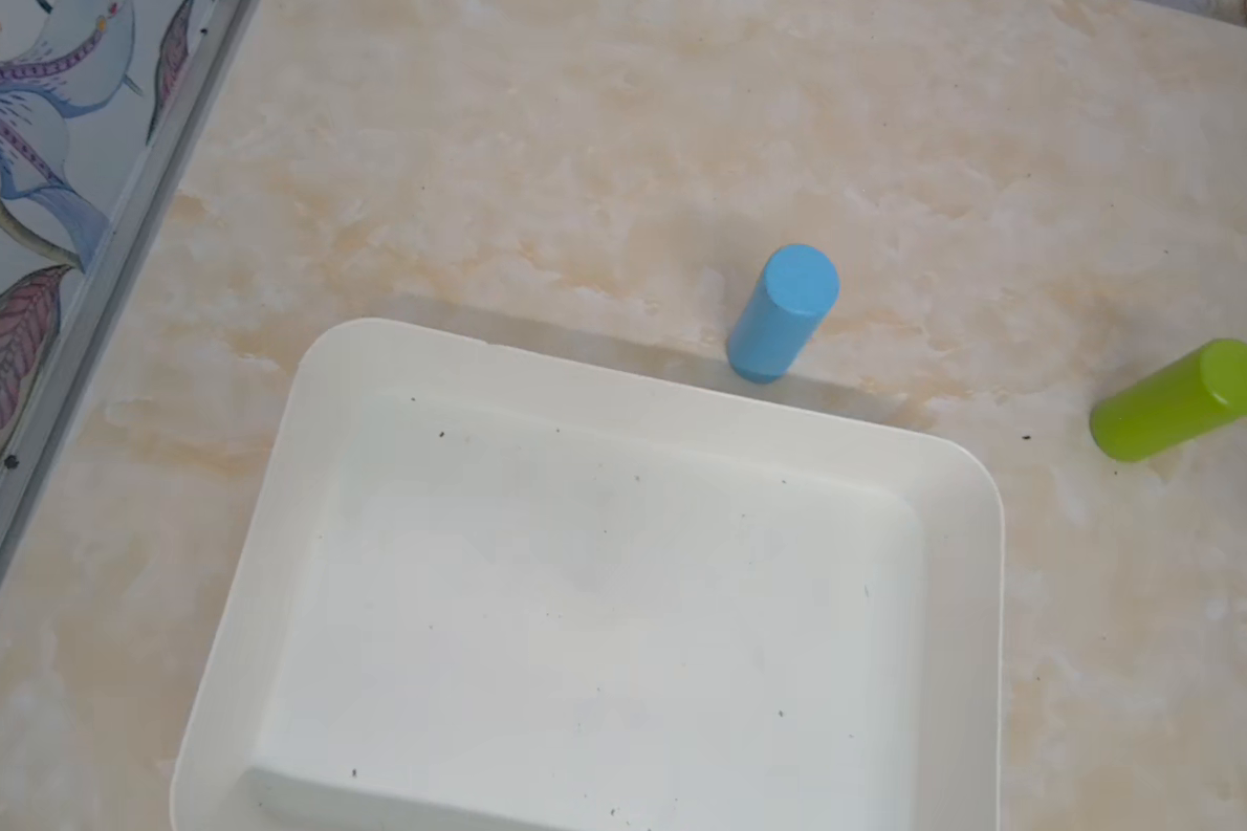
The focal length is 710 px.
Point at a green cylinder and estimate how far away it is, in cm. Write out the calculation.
Location: (1215, 388)
Edges: (1166, 366), (1195, 436)
Span in the image = √((1195 − 1166)² + (436 − 366)²) = 76 px
Real span ≈ 2.9 cm
Depth = focal length × real span / span in the image = 710 × 2.9 / 76 = 27.1 cm
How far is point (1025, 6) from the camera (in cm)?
38.9
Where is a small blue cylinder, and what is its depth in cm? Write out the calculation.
Location: (795, 292)
Edges: (737, 372), (822, 252)
Span in the image = √((822 − 737)² + (372 − 252)²) = 147 px
Real span ≈ 5.9 cm
Depth = focal length × real span / span in the image = 710 × 5.9 / 147 = 28.5 cm
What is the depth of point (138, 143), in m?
0.383
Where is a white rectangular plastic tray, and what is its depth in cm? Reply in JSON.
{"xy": [607, 663], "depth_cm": 28.0}
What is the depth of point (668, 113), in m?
0.356
